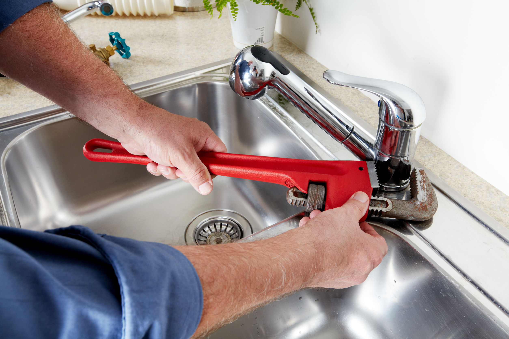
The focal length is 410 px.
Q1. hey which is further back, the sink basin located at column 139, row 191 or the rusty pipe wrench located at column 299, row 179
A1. The sink basin

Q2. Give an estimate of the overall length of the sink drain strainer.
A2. 4.2 in

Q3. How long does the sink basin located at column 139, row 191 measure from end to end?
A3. 19.7 in

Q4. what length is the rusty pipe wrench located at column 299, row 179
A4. 15.7 in

